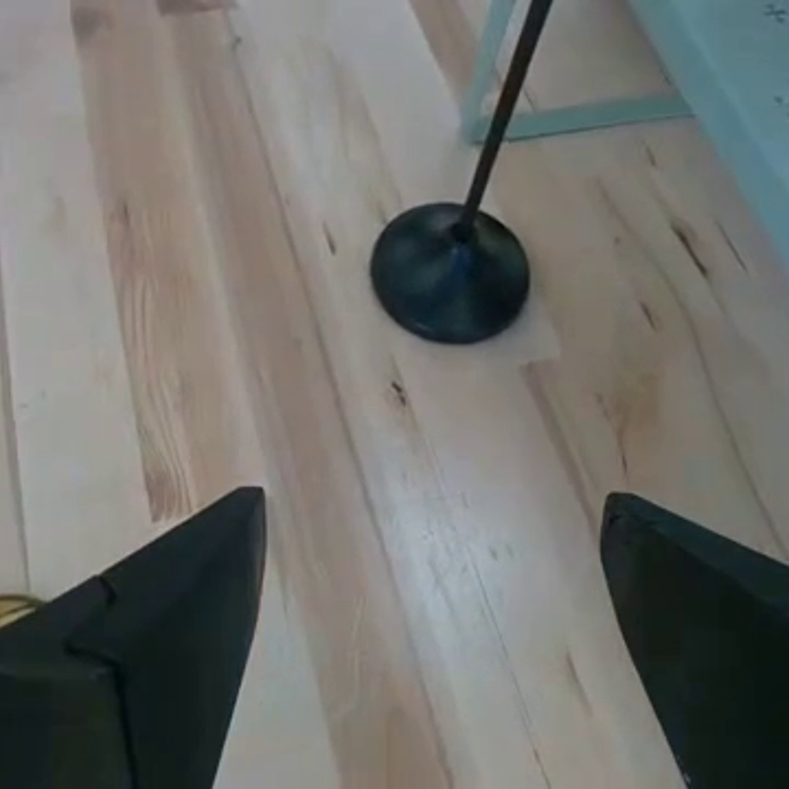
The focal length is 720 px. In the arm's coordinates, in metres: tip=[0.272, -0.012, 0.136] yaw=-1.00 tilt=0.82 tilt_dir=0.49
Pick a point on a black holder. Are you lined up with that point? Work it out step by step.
Black holder: pixel (448, 266)
Spot straight below the gripper: (364, 644)
Error right in the image ≈ 0.031 m
Error up in the image ≈ 0.141 m
Image right, in the arm's axes = (cos(yaw), sin(yaw)) = (cos(-1.00), sin(-1.00)) = (0.540, -0.841)
Image up, in the arm's axes = (-sin(yaw), cos(yaw)) = (0.841, 0.540)
Move = error right × image right + error up × image up = 0.031 × (0.540, -0.841) + 0.141 × (0.841, 0.540) = (0.135, 0.050) m
Goal = tip + move = (0.272, -0.012) + (0.135, 0.050) = (0.407, 0.038) m
Distance to move = √(0.135² + 0.050²) = 0.144 m
Lined up (within 0.02 m)? 0.144 ≥ 0.02, so no
